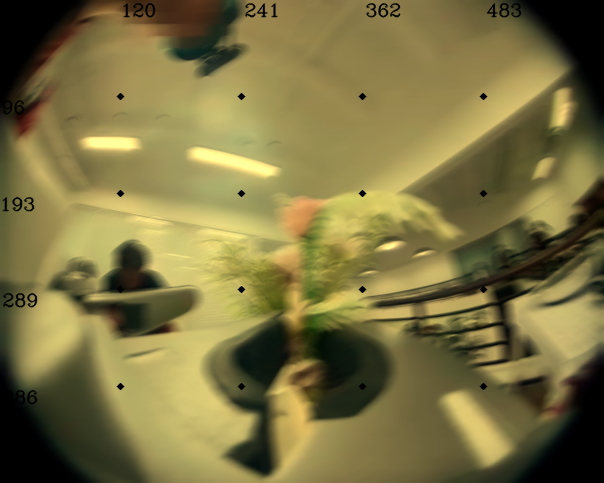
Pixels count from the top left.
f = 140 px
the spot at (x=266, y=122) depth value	199 centimetres
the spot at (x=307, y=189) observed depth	347 centimetres
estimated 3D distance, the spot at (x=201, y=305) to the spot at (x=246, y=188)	263 centimetres
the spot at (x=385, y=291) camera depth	699 centimetres
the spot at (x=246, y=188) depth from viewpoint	313 centimetres
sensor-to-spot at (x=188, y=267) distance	205 centimetres
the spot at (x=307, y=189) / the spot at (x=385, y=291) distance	701 centimetres
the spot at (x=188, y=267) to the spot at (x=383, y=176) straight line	341 centimetres
